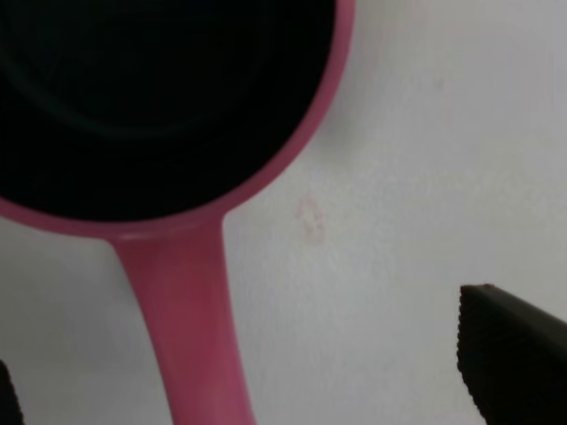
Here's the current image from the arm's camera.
What's the depth to the spot at pixel (7, 340)?
A: 3.6 inches B: 6.3 inches
B: 6.3 inches
How distant is the spot at pixel (362, 110) from the spot at pixel (343, 406)?
A: 16.7 inches B: 7.7 inches C: 3.5 inches
C: 3.5 inches
How much distance lies between the spot at pixel (7, 340) and the spot at pixel (36, 346), point to point (inches)?
0.3 inches
